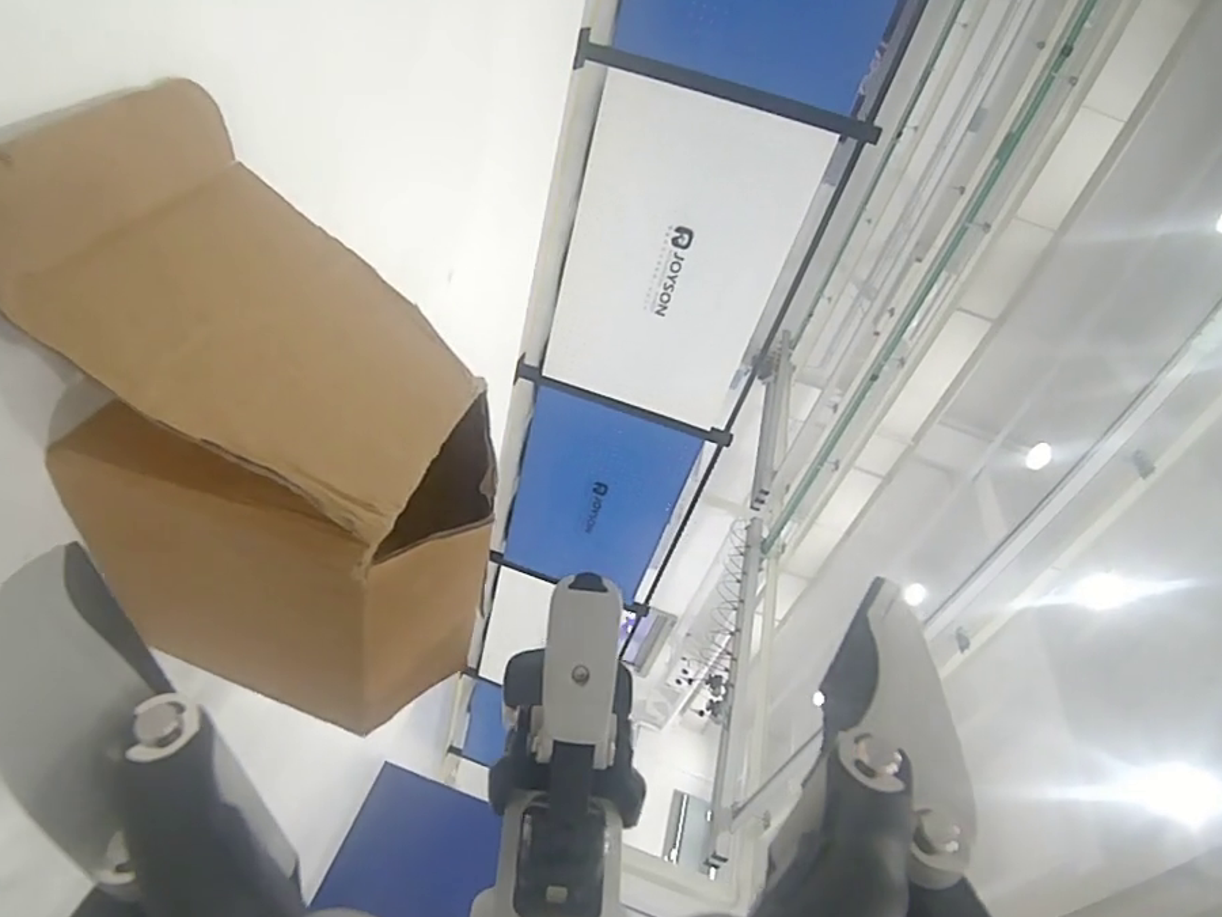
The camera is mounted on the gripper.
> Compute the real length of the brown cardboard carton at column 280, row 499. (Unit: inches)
Maybe 6.2 inches.
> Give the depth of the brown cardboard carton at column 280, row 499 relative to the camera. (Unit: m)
It's 0.144 meters away.
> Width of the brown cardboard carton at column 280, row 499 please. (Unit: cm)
I'd estimate 9.8 centimeters.
